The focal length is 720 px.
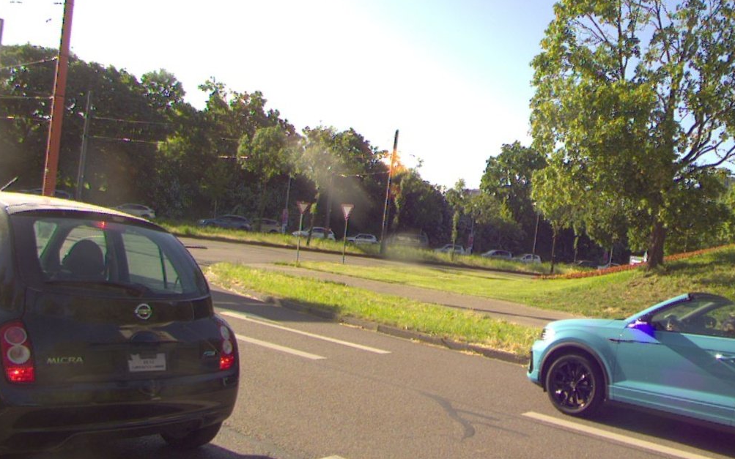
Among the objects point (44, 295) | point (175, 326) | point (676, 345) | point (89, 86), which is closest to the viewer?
point (44, 295)

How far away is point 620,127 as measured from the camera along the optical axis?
18.8m

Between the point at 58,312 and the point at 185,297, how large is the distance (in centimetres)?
79

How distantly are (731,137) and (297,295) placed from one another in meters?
16.7

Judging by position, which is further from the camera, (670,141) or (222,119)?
(222,119)

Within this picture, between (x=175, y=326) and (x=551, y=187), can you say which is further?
(x=551, y=187)

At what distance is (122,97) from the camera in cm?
6891

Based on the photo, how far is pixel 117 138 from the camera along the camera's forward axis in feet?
225

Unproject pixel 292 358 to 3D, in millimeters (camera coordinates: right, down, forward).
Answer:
(-914, 1559, 9290)

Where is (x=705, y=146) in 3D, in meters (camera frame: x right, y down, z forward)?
(11.15, -2.68, 22.60)

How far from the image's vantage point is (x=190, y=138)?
7698cm

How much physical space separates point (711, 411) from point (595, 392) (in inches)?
48.2

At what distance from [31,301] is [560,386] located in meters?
5.33

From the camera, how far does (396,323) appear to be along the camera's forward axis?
516 inches

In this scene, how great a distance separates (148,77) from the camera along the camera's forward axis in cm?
7880

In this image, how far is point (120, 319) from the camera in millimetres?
4302

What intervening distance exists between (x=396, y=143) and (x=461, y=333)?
38.8 m

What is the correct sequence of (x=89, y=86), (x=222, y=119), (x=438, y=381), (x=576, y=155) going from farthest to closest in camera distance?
(x=222, y=119) > (x=89, y=86) > (x=576, y=155) > (x=438, y=381)

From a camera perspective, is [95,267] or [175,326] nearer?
[175,326]

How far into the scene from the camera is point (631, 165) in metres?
21.7

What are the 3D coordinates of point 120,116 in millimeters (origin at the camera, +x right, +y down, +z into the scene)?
(-21181, -9500, 68546)

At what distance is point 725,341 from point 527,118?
54.3 feet

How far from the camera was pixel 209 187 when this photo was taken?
7354 cm
